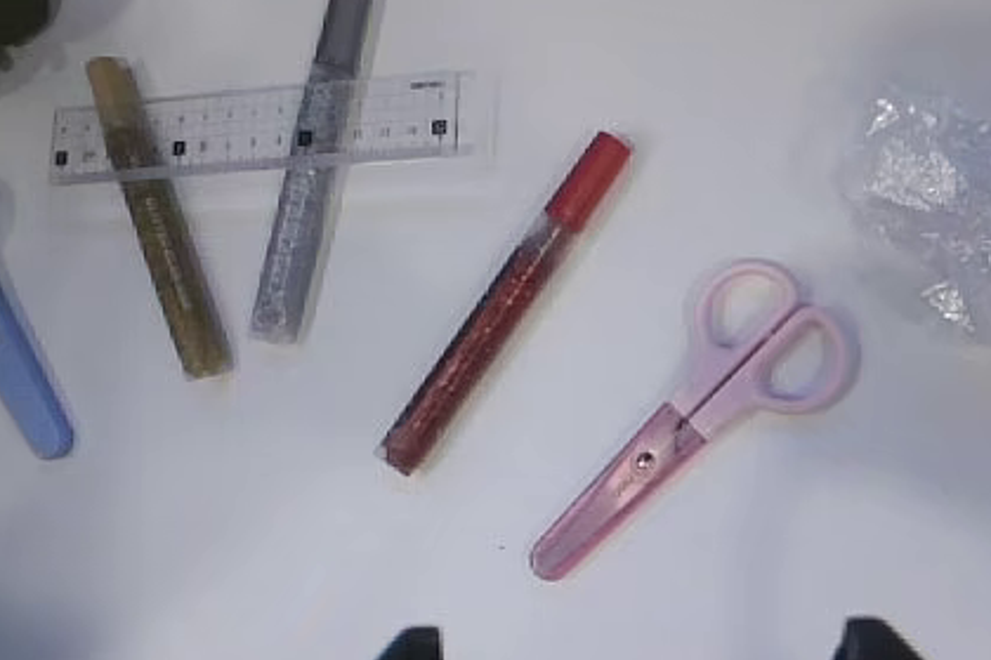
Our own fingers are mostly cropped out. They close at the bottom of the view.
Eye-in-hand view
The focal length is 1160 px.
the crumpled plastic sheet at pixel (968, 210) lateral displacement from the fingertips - 97 millimetres to the right
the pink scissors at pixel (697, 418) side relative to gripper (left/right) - right
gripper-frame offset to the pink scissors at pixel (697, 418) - 25 millimetres to the right, 77 millimetres down, 226 millimetres forward
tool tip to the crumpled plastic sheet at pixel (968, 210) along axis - 210 millimetres
